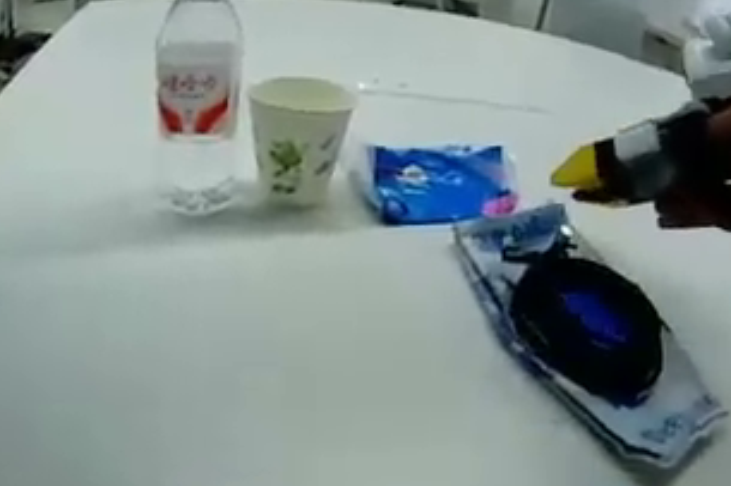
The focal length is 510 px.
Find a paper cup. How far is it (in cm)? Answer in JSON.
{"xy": [303, 113], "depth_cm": 30.4}
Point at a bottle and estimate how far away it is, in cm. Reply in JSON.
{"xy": [202, 34], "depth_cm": 25.6}
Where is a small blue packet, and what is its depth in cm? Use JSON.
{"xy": [458, 180], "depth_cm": 41.0}
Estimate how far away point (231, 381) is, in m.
0.246
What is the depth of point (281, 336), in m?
0.275
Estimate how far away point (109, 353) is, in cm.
24.3
